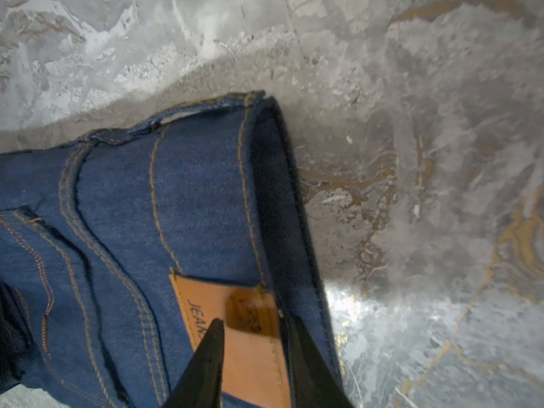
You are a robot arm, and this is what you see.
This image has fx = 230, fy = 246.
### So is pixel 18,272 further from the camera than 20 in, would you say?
no

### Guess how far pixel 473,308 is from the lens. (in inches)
3.9

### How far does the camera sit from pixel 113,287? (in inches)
5.4

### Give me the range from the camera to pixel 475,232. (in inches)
3.6

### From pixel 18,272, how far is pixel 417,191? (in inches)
10.4

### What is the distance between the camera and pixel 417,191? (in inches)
3.7

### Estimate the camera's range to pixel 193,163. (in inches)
3.8

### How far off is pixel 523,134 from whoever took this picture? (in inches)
3.2

